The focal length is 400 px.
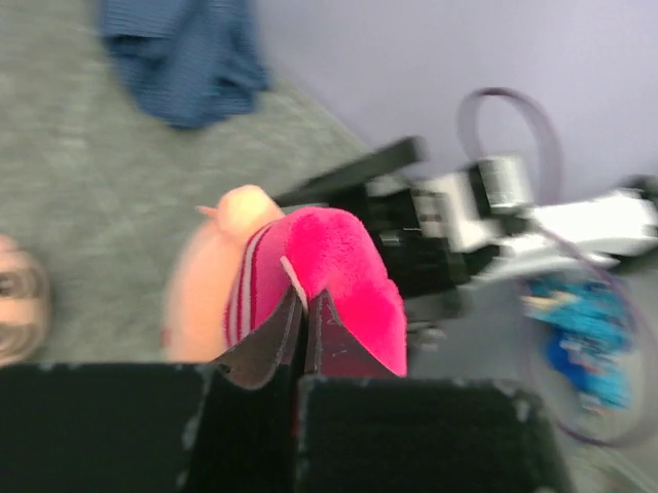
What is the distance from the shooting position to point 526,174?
725mm

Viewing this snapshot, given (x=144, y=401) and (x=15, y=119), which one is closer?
(x=144, y=401)

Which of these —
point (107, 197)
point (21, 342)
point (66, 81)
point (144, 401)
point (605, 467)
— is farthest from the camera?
point (605, 467)

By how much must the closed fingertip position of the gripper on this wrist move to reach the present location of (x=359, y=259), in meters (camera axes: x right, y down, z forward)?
(0.018, -0.014, 0.004)

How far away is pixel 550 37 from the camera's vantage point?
565 millimetres

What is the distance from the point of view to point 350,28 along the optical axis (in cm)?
68.5

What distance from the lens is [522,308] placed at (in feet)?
2.672

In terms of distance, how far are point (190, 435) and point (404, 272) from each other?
0.298m

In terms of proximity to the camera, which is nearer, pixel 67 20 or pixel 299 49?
pixel 67 20

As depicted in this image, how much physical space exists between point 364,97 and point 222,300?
26.67 inches

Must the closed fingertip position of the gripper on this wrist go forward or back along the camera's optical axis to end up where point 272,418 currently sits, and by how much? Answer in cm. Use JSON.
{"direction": "back", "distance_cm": 9.4}

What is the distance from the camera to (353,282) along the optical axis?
14.9 centimetres

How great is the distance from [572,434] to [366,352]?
86.2 centimetres

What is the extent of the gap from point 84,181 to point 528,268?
57.4 centimetres

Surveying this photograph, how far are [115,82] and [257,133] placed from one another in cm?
21.9

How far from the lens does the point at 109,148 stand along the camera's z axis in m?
0.545

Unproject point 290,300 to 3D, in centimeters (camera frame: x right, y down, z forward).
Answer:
(-1.2, 1.6, 12.8)

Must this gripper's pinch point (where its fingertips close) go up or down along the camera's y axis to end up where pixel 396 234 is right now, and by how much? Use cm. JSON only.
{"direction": "up", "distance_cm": 2.9}

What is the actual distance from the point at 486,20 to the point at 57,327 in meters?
0.696

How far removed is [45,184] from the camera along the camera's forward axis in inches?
19.28

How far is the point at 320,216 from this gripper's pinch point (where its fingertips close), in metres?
0.030

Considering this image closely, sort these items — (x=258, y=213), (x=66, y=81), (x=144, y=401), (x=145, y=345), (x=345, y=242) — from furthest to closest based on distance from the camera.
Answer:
1. (x=66, y=81)
2. (x=145, y=345)
3. (x=258, y=213)
4. (x=345, y=242)
5. (x=144, y=401)

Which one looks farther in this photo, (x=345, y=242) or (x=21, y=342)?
(x=21, y=342)

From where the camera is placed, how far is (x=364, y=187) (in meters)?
0.326

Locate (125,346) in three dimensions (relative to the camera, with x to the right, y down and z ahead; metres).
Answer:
(-0.233, 0.113, 0.462)

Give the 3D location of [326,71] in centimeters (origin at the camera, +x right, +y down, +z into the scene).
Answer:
(-0.2, -33.9, 76.3)

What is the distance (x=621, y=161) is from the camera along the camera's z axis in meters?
0.637
